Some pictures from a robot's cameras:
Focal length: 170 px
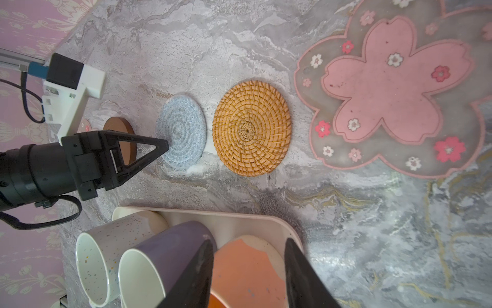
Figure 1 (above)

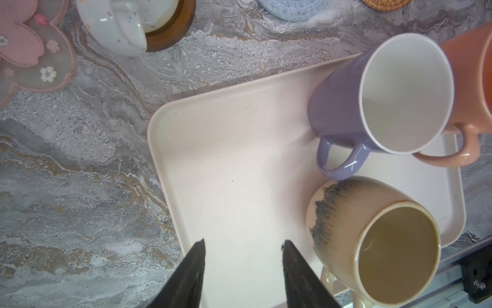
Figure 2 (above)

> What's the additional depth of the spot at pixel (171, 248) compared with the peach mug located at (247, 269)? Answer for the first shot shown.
Around 4.5cm
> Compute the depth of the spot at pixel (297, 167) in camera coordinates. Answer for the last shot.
Around 21.7cm
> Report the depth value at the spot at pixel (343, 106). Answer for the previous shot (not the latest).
Around 16.3cm
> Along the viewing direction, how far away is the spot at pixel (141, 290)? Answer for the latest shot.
Around 20.2cm
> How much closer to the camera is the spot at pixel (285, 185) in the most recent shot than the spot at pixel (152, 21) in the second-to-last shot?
6.8cm
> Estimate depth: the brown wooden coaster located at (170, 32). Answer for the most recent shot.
Around 17.8cm
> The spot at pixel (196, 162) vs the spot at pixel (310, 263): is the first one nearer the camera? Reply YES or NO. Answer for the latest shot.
YES
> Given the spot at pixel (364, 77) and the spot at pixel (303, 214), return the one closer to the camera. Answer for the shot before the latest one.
The spot at pixel (364, 77)
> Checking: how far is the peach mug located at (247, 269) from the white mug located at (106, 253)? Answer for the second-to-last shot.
Around 17.7cm
